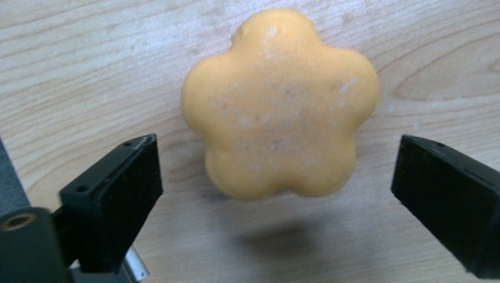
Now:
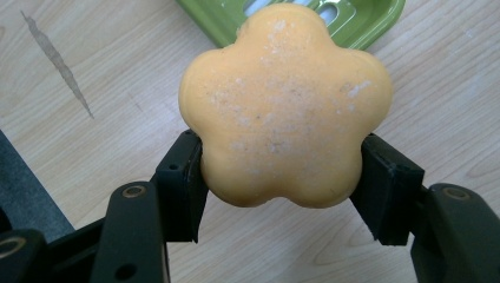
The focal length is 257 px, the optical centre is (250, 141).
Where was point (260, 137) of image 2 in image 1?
moved
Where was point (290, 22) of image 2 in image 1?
moved
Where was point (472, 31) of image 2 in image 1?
out of view
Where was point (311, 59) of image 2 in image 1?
moved
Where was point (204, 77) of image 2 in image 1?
moved
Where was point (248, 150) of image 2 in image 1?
moved
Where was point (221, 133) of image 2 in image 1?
moved
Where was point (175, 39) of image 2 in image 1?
out of view
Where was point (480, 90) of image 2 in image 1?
out of view
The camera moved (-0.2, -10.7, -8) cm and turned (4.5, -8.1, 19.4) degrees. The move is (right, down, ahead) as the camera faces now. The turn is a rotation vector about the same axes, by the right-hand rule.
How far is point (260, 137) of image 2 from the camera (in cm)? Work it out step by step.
Same point in image 1: it moved, so can't triangulate
Depth ≈ 7.1 cm
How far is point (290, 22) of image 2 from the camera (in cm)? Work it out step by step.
Same point in image 1: it moved, so can't triangulate
Depth ≈ 6.7 cm
